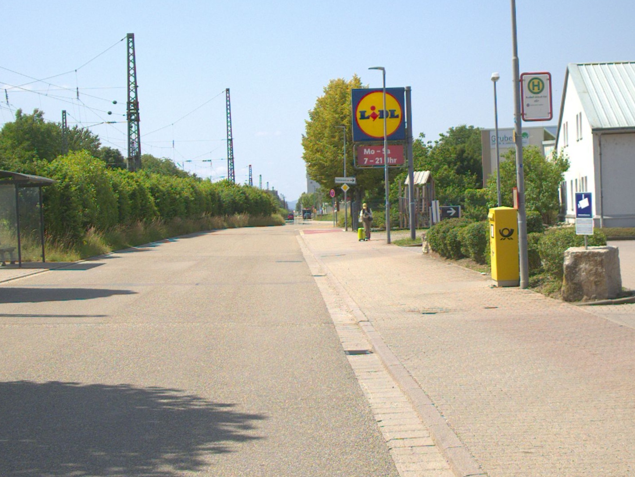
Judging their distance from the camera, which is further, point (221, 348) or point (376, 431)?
point (221, 348)

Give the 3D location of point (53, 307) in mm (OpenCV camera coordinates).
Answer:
(-3929, 1023, 22752)

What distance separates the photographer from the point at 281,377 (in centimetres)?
1354

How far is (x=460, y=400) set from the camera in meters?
11.6

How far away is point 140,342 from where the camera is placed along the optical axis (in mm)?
17015

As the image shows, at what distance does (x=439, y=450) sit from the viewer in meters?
9.47

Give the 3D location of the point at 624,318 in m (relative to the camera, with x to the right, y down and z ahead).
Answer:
(3.68, 0.96, 18.57)

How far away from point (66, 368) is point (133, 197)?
51.7 metres

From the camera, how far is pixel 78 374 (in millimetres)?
13849

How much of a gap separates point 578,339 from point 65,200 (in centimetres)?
3302

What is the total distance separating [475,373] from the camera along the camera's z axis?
43.9ft

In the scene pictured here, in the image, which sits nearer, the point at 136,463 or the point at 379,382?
the point at 136,463

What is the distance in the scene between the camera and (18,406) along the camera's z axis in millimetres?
11573

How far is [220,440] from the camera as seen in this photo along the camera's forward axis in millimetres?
9937

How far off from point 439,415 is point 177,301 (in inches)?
529

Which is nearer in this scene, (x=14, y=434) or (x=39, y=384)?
(x=14, y=434)

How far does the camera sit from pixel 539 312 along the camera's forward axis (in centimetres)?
2003

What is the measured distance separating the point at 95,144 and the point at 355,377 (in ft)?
154

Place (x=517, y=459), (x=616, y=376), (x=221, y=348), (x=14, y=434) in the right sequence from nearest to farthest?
(x=517, y=459), (x=14, y=434), (x=616, y=376), (x=221, y=348)

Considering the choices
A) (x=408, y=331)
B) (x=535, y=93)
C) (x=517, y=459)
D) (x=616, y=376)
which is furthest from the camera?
(x=535, y=93)

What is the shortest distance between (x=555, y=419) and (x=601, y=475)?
7.18ft

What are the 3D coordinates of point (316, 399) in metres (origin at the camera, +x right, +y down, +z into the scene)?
(-0.01, 1.24, 11.97)

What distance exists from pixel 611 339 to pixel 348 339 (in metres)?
2.94
